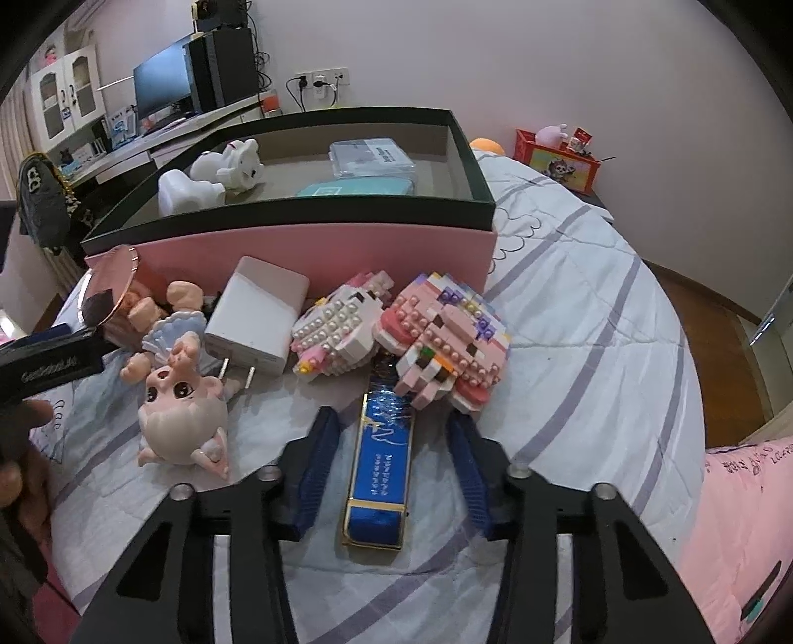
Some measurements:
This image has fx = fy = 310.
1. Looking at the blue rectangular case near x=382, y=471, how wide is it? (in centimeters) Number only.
1.9
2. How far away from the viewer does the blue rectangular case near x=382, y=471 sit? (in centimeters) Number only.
9.6
